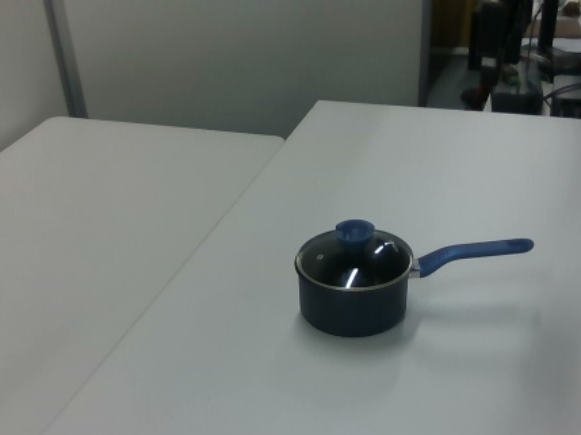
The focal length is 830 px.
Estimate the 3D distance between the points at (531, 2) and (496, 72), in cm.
12.5
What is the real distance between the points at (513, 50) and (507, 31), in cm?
9.6
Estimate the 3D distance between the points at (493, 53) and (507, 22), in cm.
5.1
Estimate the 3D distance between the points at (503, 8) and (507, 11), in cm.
3.0
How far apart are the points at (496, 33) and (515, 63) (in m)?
0.13
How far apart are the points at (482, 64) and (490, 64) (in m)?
0.01
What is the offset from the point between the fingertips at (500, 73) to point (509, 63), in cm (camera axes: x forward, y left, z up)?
3.0, -2.1, 2.3
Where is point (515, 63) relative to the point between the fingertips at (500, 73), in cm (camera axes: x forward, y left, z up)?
2.6, -2.7, 2.2
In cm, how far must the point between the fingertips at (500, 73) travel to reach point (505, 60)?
4.4
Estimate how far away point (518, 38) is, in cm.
106.6
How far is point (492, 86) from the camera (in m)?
1.02
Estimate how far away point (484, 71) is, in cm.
100.9
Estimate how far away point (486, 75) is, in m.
1.01
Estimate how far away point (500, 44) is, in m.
0.99
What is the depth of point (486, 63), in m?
1.00
